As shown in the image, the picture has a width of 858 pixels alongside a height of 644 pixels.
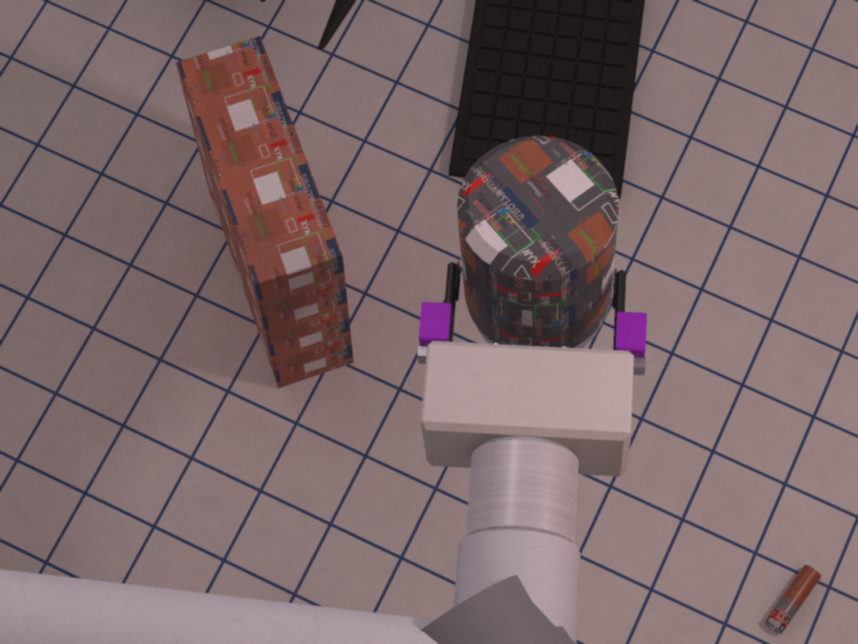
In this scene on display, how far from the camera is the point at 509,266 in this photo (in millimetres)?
903

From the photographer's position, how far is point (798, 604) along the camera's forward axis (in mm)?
1273

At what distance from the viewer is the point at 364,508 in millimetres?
1308

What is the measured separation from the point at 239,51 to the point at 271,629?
1.590ft

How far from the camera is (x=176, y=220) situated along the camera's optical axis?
138.3 cm

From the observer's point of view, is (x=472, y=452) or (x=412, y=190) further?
(x=412, y=190)

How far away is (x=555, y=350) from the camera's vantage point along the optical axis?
914 millimetres

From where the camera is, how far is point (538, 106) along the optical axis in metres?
1.399

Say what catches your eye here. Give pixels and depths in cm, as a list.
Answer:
- box (269, 210): 116.4 cm
- jar (538, 242): 90.4 cm

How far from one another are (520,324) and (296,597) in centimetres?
40.6

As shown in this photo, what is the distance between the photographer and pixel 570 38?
1.422 metres

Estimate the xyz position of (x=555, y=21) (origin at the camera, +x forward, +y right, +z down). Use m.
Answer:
(1.427, 0.098, -0.231)

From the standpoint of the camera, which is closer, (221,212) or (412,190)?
(221,212)

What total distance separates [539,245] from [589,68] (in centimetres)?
53.4

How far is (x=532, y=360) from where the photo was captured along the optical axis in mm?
913

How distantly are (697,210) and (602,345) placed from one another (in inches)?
5.13

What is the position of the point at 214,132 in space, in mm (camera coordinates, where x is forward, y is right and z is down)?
(1183, -137, -121)

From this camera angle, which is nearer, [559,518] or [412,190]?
[559,518]
